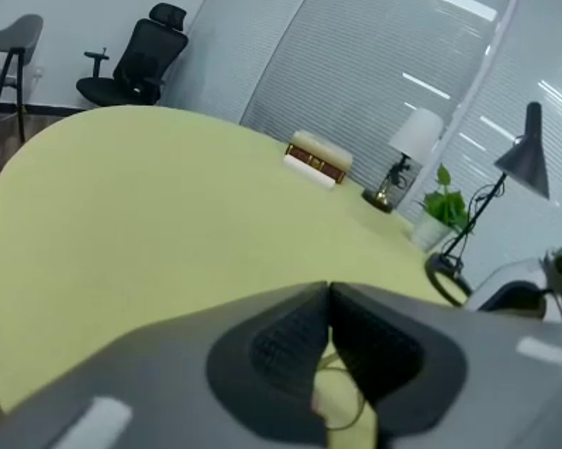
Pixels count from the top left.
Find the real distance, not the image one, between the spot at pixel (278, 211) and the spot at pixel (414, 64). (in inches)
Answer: 38.6 in
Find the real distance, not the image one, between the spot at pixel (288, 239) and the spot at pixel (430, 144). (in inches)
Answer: 23.3 in
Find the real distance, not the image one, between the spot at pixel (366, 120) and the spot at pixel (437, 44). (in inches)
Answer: 20.8 in
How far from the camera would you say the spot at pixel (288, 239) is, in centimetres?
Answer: 31.3 cm
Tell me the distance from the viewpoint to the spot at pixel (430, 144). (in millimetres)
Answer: 545 mm
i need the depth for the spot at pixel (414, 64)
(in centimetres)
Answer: 66.9 cm
